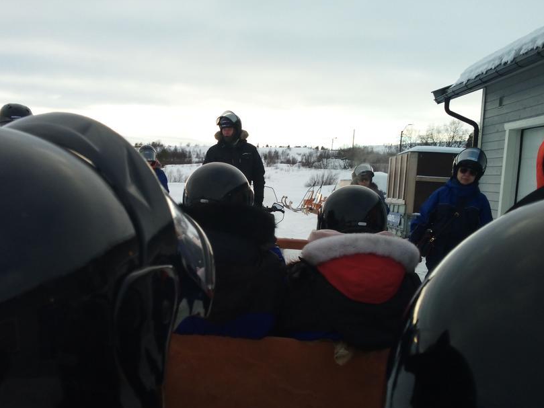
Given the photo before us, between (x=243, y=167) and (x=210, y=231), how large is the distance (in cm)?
336

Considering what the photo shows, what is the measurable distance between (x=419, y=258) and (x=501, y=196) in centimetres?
701

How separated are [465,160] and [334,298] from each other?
3.36 meters

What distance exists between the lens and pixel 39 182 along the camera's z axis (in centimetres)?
69

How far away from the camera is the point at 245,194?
3571 millimetres

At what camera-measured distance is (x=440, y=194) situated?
5.03 meters

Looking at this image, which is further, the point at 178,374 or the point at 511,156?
the point at 511,156

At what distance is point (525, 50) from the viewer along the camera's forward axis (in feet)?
23.9

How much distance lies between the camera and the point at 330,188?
27983 millimetres

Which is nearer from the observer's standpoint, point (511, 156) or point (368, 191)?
point (368, 191)

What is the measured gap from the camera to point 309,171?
143ft

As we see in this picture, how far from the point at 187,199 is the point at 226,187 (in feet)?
0.99

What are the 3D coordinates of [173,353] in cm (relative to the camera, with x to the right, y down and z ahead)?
(-43, 65, 207)

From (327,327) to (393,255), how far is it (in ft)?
1.49

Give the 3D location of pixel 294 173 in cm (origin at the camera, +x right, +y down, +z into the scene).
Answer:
(191, -264, 4165)

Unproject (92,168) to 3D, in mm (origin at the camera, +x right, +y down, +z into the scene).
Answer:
(-313, -62, 822)

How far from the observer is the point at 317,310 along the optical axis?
7.24 feet

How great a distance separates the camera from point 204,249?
996 millimetres

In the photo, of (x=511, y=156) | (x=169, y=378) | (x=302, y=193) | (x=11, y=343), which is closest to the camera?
(x=11, y=343)

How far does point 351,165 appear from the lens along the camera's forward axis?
47.0 metres

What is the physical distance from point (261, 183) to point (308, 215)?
1238 centimetres

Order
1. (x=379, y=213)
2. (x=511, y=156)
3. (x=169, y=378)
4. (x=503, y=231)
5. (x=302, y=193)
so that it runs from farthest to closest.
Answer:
(x=302, y=193), (x=511, y=156), (x=379, y=213), (x=169, y=378), (x=503, y=231)

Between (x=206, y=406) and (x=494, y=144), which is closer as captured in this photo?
(x=206, y=406)
